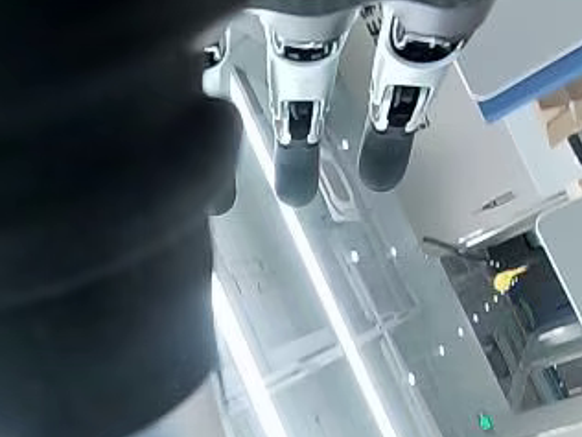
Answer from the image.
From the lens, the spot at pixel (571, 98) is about 1253mm away.
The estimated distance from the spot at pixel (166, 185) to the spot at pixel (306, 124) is 108mm.
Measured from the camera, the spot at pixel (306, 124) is 170mm away.
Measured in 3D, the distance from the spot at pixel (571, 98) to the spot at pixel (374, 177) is 1207mm.
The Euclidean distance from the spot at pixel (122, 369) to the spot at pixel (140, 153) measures 26mm.
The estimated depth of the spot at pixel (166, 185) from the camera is 66mm.
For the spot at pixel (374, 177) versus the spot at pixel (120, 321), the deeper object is the spot at pixel (374, 177).
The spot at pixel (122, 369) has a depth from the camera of 66mm.
